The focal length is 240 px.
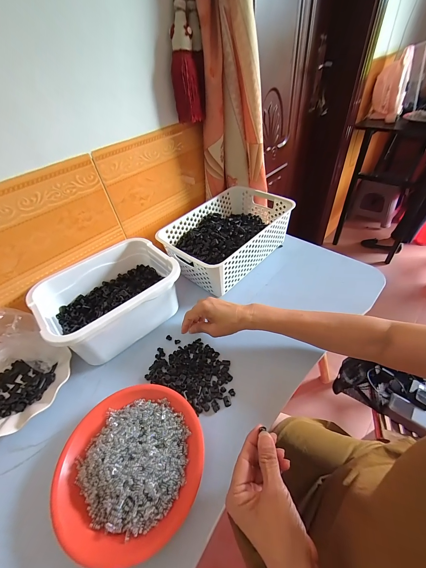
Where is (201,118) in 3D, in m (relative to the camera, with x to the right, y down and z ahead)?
(-0.024, -0.356, 0.517)

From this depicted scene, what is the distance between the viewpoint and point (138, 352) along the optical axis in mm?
470

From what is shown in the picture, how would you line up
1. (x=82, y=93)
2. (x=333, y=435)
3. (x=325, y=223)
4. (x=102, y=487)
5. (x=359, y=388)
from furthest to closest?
(x=325, y=223), (x=359, y=388), (x=82, y=93), (x=333, y=435), (x=102, y=487)

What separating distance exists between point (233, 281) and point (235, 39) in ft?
1.513

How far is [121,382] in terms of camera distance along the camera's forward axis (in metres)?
0.436

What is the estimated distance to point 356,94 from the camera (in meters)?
1.067

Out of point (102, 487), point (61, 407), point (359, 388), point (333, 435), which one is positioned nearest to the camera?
point (102, 487)

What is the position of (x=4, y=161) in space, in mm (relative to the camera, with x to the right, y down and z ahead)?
(-552, -324, 649)

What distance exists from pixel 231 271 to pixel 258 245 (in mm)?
94

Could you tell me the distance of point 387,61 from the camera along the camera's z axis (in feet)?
3.474

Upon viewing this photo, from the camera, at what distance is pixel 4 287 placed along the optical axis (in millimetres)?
437

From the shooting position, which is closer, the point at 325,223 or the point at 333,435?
the point at 333,435

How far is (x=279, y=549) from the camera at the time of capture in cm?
21.7

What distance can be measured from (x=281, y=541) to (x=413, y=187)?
1605 mm

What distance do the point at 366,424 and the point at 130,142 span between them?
1.157 m

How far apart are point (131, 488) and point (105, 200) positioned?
0.485 m

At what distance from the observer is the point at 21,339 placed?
1.344 ft

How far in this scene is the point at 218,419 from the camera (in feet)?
1.237

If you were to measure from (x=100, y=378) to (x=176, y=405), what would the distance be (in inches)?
6.46

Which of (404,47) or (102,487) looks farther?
(404,47)

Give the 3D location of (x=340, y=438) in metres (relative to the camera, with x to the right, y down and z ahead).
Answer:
(0.242, 0.293, 0.451)

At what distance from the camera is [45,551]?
28.3cm

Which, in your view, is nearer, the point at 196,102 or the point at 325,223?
the point at 196,102
